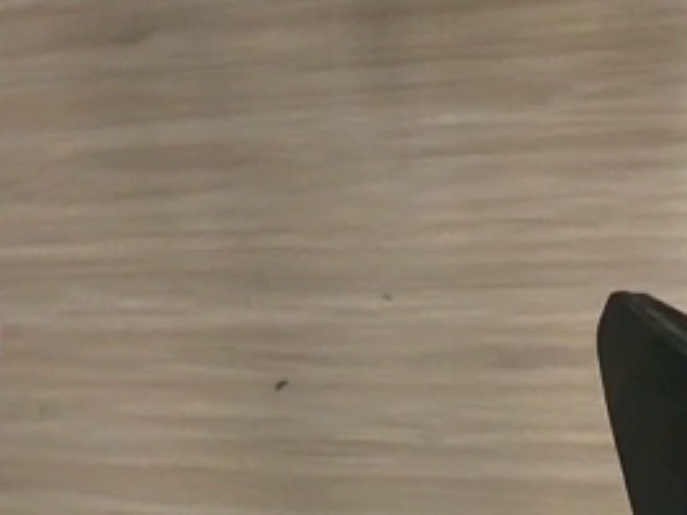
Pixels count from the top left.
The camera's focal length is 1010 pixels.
depth from camera for the spot at <618, 34>
Report lengths in cm.
Answer: 22.2cm.
What's the distance between the spot at <618, 34> and the spot at <479, 302> in cm?
Answer: 7.4cm.
How far away does the spot at <155, 130> sit from the point where this was shot in cm?
Answer: 26.1cm.
Is the spot at <477, 91> more distant from the camera than 11cm?
Answer: Yes.
Taking 20cm as the threshold, is the spot at <497, 333> beyond it from the camera?
Answer: Yes.
Measure how far the spot at <497, 333> and the spot at <155, 130> are from each other. Report lengths in cm.
Answer: 10.2cm.
